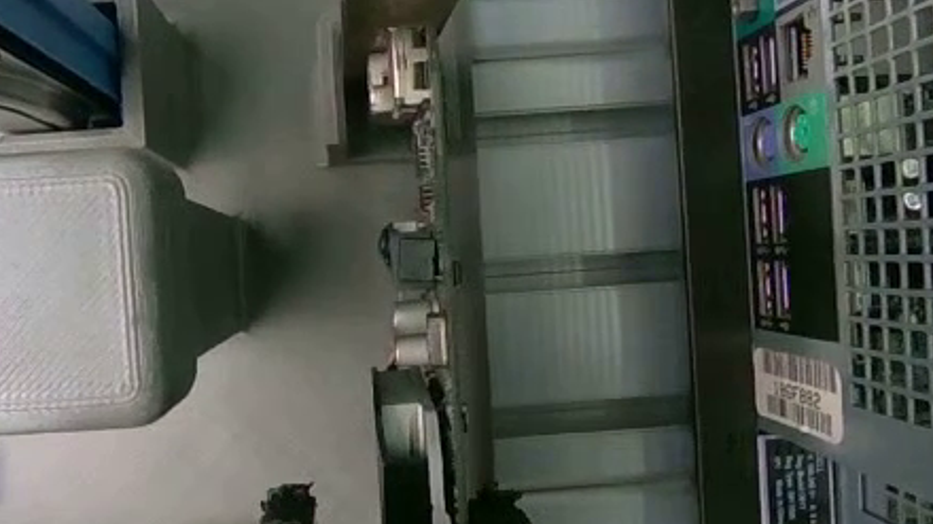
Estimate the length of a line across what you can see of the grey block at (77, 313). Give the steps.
Actual span: about 2.8 cm
Edges: (66, 151), (86, 428)
Span in the image = sqrt((86 - 66)^2 + (428 - 151)^2) = 278 px
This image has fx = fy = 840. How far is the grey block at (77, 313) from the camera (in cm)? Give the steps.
Distance from the camera = focal length * actual span / span in the image = 840 * 2.8 / 278 = 8.5 cm
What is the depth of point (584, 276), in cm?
22.8
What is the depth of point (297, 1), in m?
0.224
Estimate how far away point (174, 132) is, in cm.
20.7
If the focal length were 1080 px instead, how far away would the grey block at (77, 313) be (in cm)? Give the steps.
Distance from the camera = focal length * actual span / span in the image = 1080 * 2.8 / 278 = 10.9 cm
